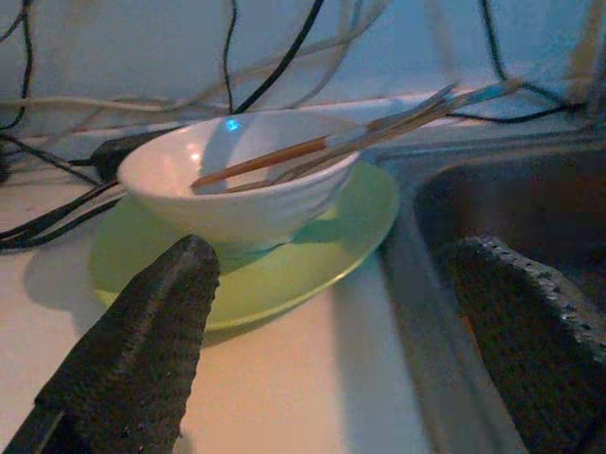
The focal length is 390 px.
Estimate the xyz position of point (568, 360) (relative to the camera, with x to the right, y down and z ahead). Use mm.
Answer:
(41, 21, 59)

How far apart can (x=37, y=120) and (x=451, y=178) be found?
0.451m

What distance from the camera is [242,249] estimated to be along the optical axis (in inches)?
9.31

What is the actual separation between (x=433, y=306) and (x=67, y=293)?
227mm

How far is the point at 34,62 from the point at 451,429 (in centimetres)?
49.3

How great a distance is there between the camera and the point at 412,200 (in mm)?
309

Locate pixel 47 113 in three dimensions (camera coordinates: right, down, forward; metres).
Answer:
(-0.290, -0.128, 0.427)

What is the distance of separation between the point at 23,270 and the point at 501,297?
0.316 meters

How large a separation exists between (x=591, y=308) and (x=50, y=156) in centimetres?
51.4

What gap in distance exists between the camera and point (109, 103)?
1.365 ft

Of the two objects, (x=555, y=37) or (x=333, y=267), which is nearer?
(x=333, y=267)

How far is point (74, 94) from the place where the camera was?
418 mm

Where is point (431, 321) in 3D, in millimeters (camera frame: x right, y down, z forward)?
(64, 48, 196)

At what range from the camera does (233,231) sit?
0.213m

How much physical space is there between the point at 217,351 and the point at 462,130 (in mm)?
357

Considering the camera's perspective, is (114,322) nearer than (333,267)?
Yes

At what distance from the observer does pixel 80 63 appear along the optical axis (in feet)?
1.313

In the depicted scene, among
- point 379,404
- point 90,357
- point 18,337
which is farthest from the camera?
point 18,337

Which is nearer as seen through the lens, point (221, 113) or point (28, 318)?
point (28, 318)

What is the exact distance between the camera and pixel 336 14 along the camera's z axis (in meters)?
0.372

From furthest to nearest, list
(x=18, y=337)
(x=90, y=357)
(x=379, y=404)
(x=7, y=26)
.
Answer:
(x=7, y=26) → (x=18, y=337) → (x=379, y=404) → (x=90, y=357)

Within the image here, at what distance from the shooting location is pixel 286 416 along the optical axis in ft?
0.521

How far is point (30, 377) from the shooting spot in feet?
0.636
